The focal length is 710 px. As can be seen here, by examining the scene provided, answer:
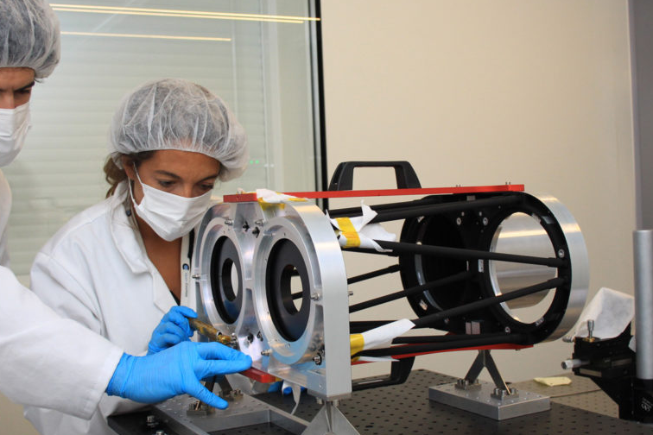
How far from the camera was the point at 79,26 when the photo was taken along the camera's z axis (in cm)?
236

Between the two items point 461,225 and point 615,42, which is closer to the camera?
point 461,225

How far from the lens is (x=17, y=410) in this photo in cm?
226

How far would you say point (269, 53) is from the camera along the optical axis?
267cm

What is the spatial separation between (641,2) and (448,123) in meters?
1.25

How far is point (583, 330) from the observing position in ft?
4.88

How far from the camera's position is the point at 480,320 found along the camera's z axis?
4.19ft

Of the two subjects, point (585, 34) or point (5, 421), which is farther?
point (585, 34)

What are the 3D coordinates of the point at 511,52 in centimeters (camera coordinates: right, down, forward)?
(83, -74, 317)

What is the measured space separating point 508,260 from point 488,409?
274 mm

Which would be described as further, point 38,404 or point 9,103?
point 9,103

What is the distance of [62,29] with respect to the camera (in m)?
2.33

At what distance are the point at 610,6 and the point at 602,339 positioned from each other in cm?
249

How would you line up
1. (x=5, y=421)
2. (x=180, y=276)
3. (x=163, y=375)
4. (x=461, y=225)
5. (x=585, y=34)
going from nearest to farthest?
1. (x=163, y=375)
2. (x=461, y=225)
3. (x=180, y=276)
4. (x=5, y=421)
5. (x=585, y=34)

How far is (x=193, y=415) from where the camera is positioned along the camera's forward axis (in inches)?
47.5

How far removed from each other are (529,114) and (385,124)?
0.77 metres

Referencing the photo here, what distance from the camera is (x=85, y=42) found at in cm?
237

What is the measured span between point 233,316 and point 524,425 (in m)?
0.51

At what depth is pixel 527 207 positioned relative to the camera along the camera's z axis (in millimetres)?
1193

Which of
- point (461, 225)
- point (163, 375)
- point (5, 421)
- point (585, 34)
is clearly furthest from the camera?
point (585, 34)

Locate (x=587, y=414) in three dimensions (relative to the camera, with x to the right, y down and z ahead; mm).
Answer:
(448, 338, 1225)

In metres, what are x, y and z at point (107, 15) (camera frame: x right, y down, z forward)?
(-0.74, -0.69, 2.41)

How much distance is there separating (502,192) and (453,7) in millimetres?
2012
